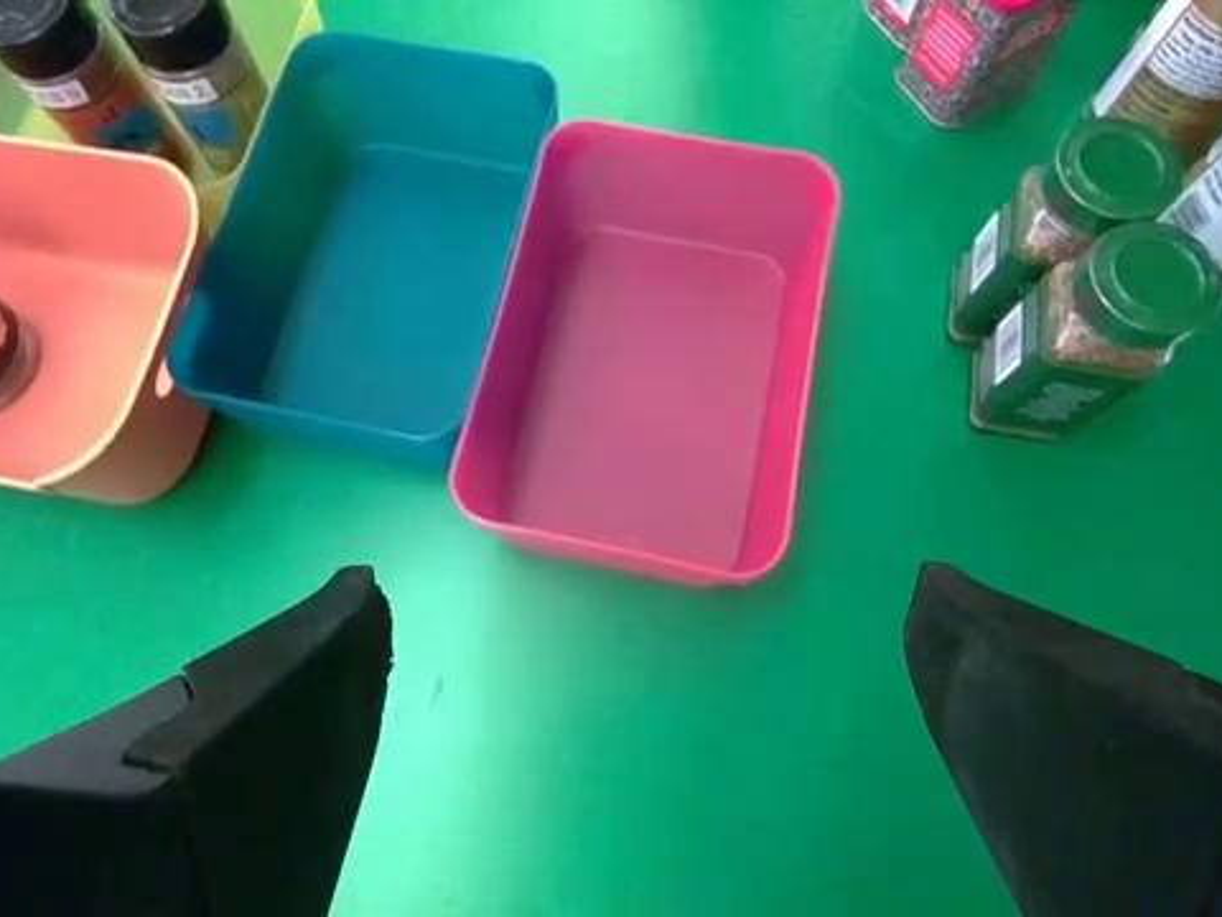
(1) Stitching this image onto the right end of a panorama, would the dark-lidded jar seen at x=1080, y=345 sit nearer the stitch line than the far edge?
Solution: no
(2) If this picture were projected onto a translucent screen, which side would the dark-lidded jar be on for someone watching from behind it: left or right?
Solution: left
